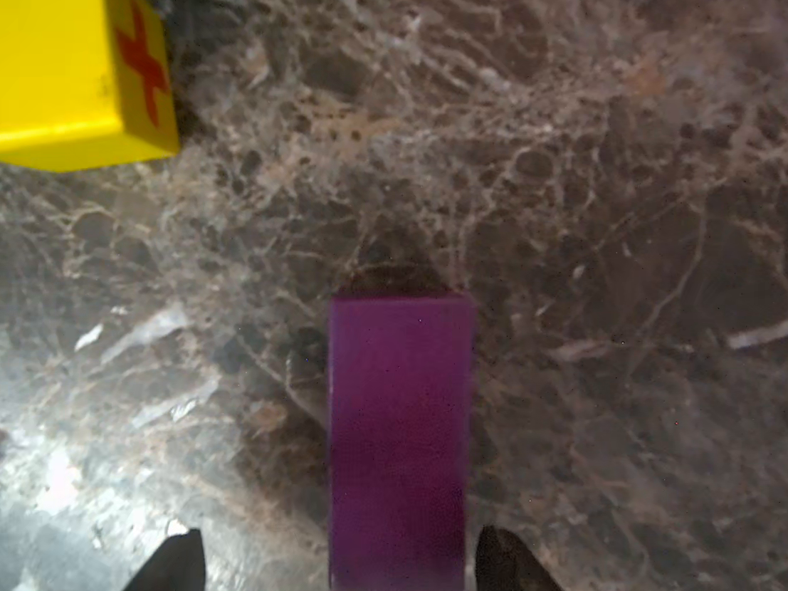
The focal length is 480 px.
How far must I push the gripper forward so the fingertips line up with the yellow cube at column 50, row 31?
Measured along the approach axis, the fingertips are short of the yellow cube at column 50, row 31 by 25 mm.
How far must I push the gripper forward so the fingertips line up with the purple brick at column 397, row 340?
Measured along the approach axis, the fingertips are short of the purple brick at column 397, row 340 by 20 mm.
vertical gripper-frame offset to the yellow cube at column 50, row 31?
The up/down move of the end effector in its own frame that lines it up with the yellow cube at column 50, row 31 is 88 mm up.
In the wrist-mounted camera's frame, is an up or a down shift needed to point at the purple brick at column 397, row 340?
For the jaws to point directly at the purple brick at column 397, row 340, the camera frame direction is up.
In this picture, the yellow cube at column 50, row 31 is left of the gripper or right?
With the gripper as reference, the yellow cube at column 50, row 31 sits to the left.
